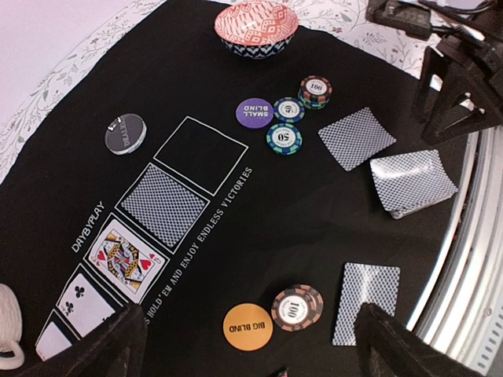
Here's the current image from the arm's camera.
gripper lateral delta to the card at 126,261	13.5 cm to the left
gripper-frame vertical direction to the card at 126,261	down
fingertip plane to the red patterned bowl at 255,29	37.8 cm
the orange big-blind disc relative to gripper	0.3 cm to the left / 13.6 cm down / 9.5 cm forward
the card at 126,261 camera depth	26.5 cm
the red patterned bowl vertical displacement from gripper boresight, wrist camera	14.8 cm up
